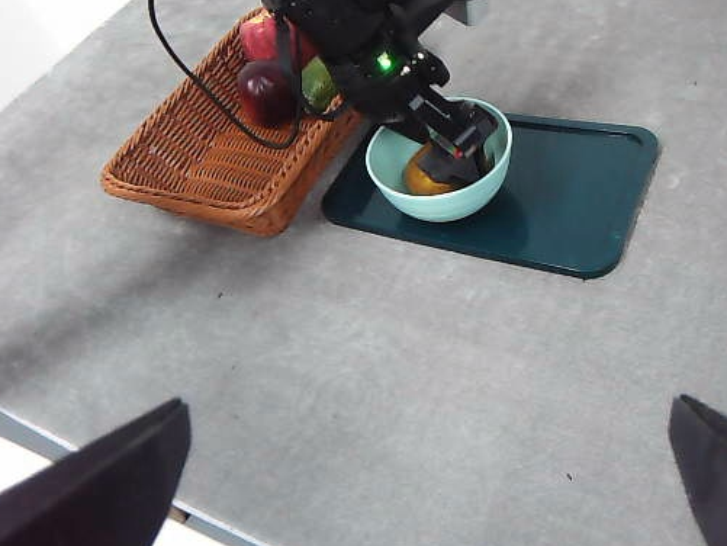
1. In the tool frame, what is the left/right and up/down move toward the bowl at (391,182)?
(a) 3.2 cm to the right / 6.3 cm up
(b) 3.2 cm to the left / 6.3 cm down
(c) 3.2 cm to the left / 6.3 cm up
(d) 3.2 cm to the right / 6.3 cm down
b
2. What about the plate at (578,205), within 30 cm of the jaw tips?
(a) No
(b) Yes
a
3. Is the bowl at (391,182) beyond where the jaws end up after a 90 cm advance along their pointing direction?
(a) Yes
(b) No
b
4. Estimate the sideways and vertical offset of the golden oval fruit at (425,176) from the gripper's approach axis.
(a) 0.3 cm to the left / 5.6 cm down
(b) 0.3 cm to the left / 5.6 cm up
a
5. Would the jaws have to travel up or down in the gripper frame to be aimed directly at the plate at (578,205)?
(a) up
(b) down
b
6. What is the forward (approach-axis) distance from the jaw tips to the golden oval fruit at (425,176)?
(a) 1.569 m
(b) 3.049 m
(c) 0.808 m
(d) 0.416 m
d
